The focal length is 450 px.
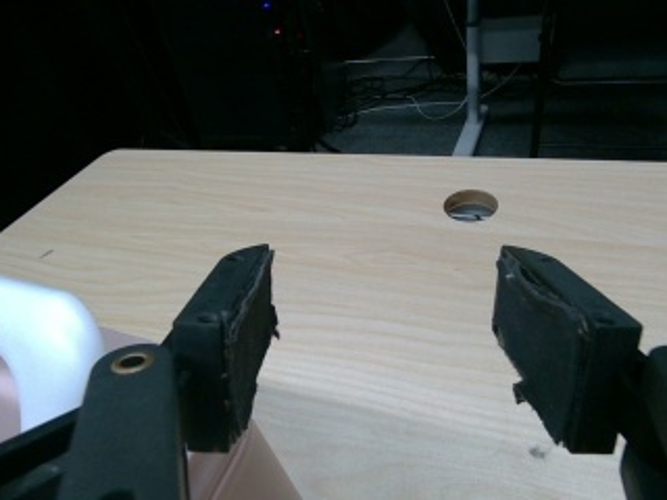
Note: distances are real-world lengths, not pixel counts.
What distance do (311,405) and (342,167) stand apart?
0.29 metres

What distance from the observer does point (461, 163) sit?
18.83 inches

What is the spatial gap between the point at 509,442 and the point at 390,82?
83.56 inches

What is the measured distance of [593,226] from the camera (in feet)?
1.22

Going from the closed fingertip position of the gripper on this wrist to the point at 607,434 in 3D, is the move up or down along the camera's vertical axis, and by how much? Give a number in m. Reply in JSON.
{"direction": "down", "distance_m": 0.023}

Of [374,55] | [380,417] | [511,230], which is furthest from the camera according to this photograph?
[374,55]

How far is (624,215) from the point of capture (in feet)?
1.22

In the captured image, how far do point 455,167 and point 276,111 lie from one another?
1.28m

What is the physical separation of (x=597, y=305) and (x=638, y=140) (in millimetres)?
1739

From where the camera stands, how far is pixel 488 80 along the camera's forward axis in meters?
1.75

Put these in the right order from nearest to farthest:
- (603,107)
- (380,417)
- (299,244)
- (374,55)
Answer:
(380,417) < (299,244) < (603,107) < (374,55)

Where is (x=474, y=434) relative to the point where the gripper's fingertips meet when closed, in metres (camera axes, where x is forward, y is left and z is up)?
(0.154, -0.072, -0.103)

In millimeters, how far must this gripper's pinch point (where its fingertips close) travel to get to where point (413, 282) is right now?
260

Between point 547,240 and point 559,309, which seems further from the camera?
point 547,240

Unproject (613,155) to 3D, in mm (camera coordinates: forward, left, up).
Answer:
(1430, -905, 306)

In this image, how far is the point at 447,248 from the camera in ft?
1.27

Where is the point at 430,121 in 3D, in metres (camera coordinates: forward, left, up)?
(1.815, -0.392, 0.517)

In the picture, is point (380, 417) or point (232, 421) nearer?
point (232, 421)

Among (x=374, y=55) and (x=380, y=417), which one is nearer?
(x=380, y=417)

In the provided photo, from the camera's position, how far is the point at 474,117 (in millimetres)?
1661

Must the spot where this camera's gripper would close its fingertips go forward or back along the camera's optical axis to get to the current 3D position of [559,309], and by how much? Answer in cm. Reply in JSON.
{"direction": "back", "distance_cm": 3.9}

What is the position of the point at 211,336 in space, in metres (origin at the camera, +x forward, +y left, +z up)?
(0.071, 0.019, -0.014)

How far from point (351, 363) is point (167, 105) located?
1.53 meters

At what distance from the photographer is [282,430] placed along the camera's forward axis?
294mm

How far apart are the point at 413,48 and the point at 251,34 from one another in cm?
93.3

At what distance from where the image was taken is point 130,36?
1407mm

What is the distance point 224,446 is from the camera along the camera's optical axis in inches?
3.04
